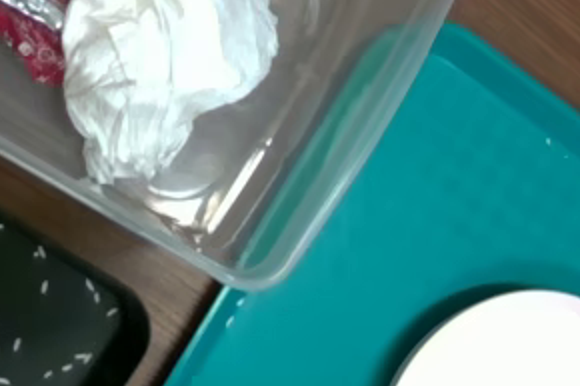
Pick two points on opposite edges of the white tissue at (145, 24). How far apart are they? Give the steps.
Physical span ≈ 9.9 cm
Endpoints: (67, 24), (275, 24)
Span in the image = 275 - 67 = 208 px
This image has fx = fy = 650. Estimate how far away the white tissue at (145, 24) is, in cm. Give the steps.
Distance from the camera = focal length × physical span / span in the image = 650 × 9.9 / 208 = 30.9 cm
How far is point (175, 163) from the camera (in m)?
0.342
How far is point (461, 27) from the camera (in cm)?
36.0
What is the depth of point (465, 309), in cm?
38.4
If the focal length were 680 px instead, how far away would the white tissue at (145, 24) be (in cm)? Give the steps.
Distance from the camera = focal length × physical span / span in the image = 680 × 9.9 / 208 = 32.4 cm
